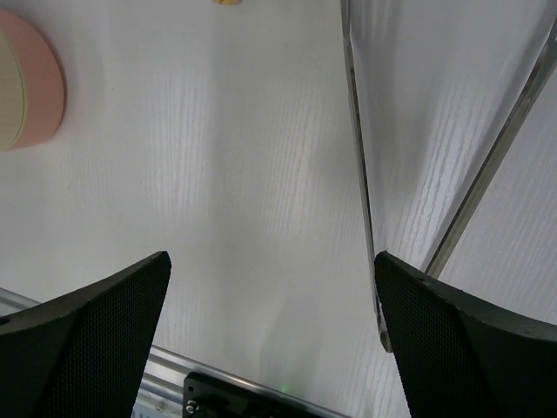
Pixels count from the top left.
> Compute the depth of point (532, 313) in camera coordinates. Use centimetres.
23.4 centimetres.
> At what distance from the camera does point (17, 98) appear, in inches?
10.1 inches.
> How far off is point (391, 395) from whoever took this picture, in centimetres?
29.1 centimetres.
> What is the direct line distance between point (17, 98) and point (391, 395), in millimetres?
384 millimetres.
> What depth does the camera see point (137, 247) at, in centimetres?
32.9 centimetres.
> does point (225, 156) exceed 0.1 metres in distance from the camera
Yep.
